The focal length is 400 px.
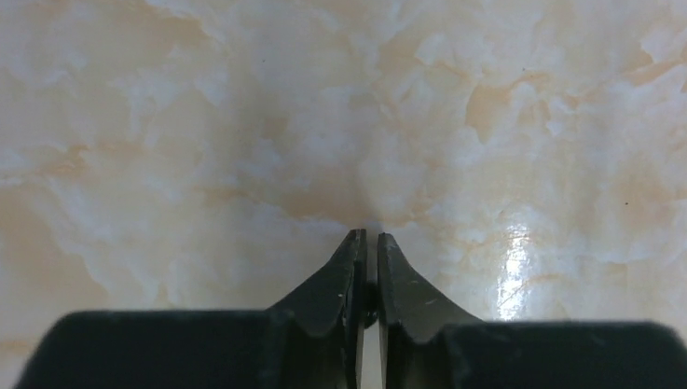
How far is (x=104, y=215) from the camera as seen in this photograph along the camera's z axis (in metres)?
0.152

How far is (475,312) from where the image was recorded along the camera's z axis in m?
0.157

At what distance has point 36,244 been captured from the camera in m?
0.154

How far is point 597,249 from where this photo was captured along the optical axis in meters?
0.153

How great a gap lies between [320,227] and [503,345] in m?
0.122

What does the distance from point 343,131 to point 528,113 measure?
7.0 cm

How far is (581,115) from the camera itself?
0.481 feet

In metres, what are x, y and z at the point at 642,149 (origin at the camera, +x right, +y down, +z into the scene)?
(0.116, -0.017, 0.148)

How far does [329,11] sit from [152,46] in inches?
2.49

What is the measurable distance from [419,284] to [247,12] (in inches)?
4.35

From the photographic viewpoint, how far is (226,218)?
0.499ft

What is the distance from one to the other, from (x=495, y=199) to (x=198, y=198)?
0.111m

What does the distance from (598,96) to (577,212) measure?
4.5cm

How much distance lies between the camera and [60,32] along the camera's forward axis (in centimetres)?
14.4

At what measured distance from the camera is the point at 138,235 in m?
0.153

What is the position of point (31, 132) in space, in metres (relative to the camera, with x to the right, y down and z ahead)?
(-0.110, -0.022, 0.148)

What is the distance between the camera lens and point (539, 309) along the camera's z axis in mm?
156

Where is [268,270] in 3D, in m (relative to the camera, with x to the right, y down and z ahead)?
(-0.028, 0.029, 0.155)
